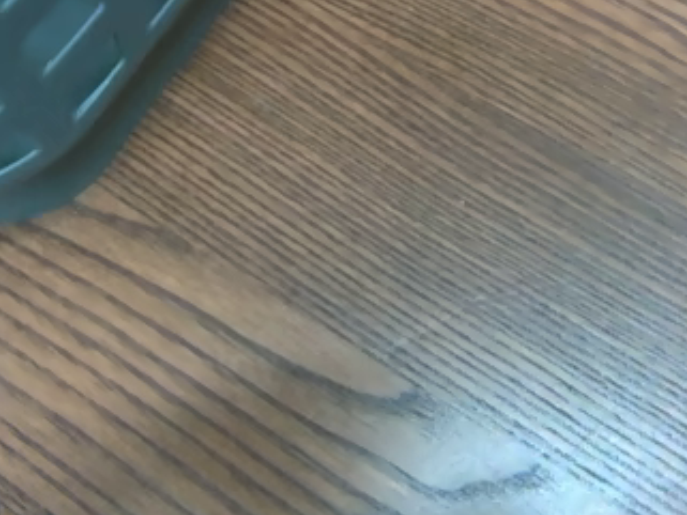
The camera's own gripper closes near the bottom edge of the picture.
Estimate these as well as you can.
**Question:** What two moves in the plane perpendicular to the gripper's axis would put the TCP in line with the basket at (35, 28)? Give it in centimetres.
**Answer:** Left: 6.0cm; up: 5.4cm.

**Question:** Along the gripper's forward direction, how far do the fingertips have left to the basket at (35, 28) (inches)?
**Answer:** 2.6in.

